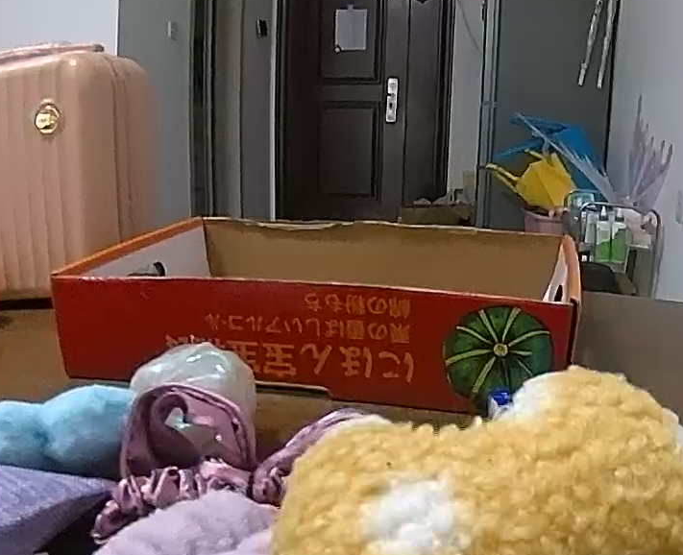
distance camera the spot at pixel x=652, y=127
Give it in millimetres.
2183 millimetres
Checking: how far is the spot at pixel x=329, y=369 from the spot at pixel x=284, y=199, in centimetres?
471.0 centimetres
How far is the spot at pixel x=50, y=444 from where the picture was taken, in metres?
0.263 metres
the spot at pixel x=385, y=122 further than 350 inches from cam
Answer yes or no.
no
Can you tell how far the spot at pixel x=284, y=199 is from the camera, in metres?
5.057 metres
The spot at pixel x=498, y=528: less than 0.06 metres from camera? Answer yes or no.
no
